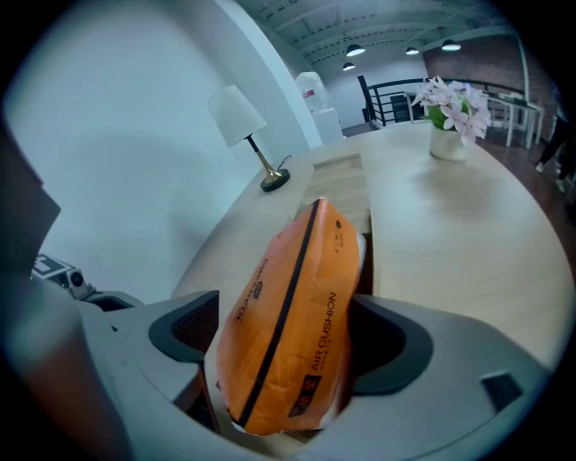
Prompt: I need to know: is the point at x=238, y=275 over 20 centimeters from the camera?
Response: Yes.

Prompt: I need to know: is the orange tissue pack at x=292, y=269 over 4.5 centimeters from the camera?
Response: Yes.

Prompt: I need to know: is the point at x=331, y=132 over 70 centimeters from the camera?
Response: Yes.

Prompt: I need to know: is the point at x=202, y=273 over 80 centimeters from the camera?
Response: No.

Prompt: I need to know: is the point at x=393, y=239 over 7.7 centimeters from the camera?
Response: Yes.

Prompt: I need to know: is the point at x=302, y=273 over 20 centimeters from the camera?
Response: No.

